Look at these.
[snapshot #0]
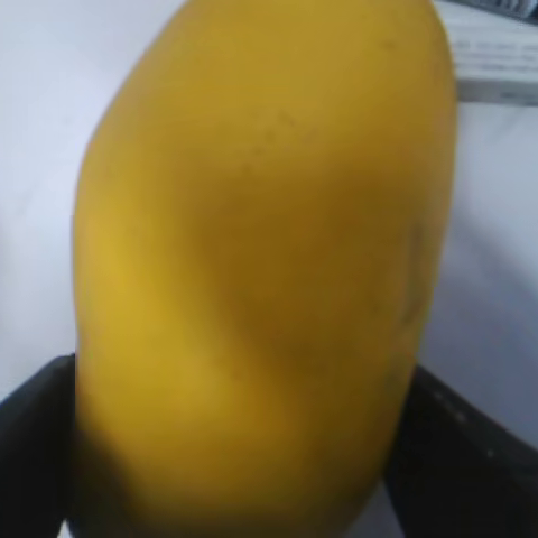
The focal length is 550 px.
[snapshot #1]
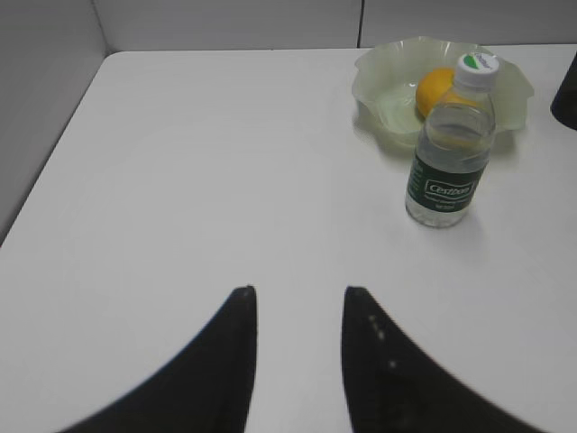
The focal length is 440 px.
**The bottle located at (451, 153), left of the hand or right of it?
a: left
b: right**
b: right

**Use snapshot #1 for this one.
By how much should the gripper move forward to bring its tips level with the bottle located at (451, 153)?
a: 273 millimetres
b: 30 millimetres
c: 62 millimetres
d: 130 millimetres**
a: 273 millimetres

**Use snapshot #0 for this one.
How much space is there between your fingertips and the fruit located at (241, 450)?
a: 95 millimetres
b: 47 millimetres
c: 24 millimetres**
b: 47 millimetres

